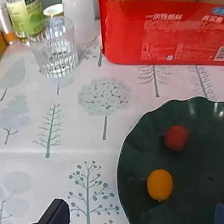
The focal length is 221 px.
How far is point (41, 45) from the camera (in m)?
0.31
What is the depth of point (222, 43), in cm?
34.1
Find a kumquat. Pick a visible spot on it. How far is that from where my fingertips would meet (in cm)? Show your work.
Where the fingertips would meet: at (139, 202), depth ≈ 13.1 cm
Kumquat: at (159, 184), depth ≈ 24.9 cm
Ahead = object depth − fingertip depth = 24.9 − 13.1 = 11.8 cm
Right of the fingertips ≈ 2.3 cm
Down from the fingertips ≈ 1.0 cm
Total distance = √(ahead² + right² + down²) = √(11.8² + 2.3² + 1.0²) = 12.1 cm
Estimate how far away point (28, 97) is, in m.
0.34
